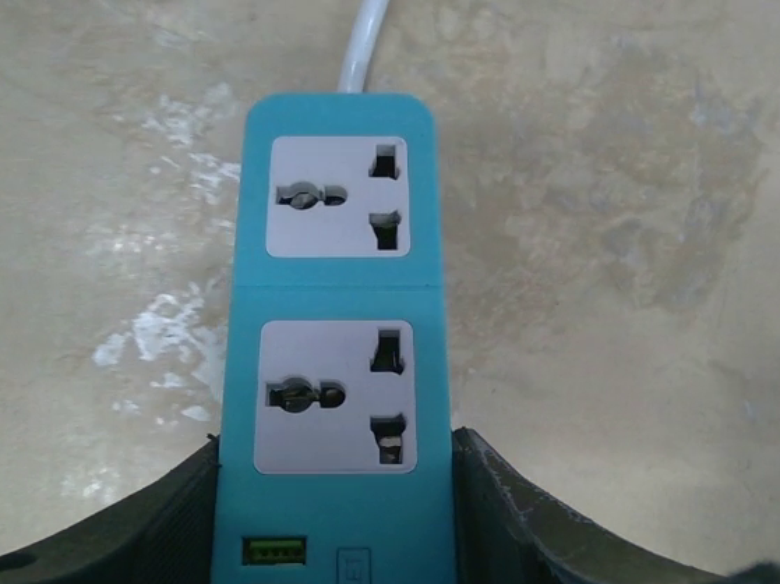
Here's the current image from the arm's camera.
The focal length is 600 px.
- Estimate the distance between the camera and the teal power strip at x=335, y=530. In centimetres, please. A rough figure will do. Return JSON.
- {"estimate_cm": 12}
